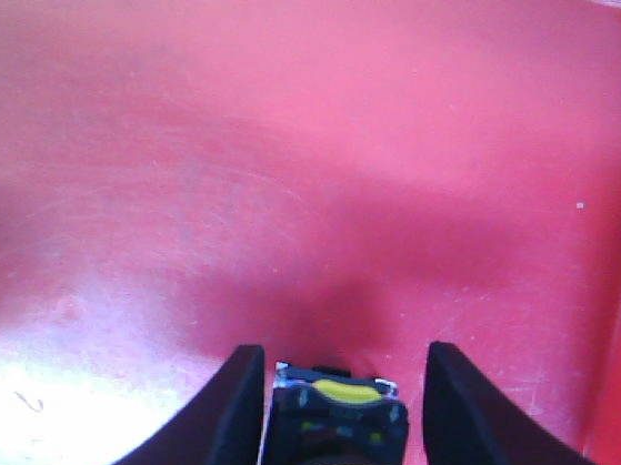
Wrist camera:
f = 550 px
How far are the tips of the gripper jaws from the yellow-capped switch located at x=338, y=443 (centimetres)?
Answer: About 1.7cm
